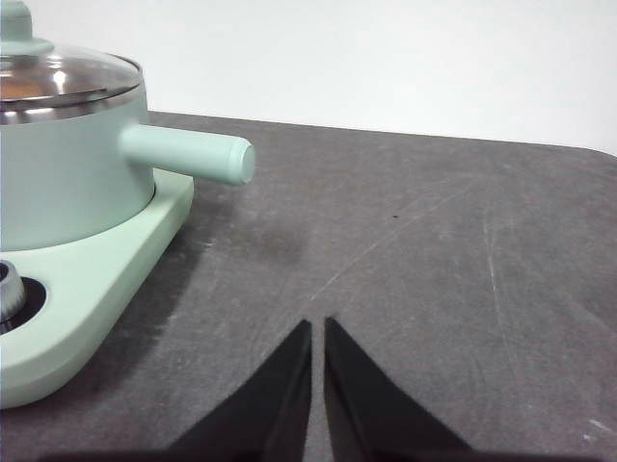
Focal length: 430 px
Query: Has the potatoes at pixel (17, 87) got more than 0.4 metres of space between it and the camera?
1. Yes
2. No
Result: 2
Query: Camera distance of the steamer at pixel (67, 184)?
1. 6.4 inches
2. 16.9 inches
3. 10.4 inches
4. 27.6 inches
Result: 3
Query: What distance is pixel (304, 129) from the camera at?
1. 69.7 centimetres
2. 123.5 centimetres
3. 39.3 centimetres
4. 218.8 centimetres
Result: 1
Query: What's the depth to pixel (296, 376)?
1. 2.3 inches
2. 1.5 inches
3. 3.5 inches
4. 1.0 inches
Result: 3
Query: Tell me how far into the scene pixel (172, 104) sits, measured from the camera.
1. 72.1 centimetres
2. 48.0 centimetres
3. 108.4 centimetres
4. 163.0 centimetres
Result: 1
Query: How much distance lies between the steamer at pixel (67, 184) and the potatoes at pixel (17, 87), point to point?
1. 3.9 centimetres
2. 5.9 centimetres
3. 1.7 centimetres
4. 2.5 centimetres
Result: 2
